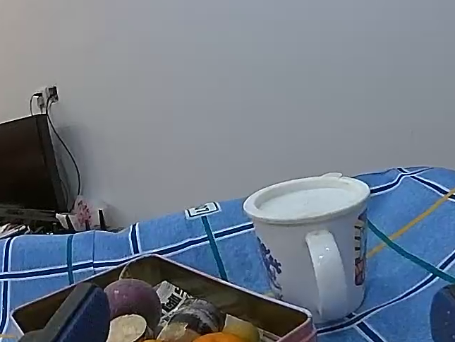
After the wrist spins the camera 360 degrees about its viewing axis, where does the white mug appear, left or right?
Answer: right
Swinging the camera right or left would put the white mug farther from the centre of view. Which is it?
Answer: left
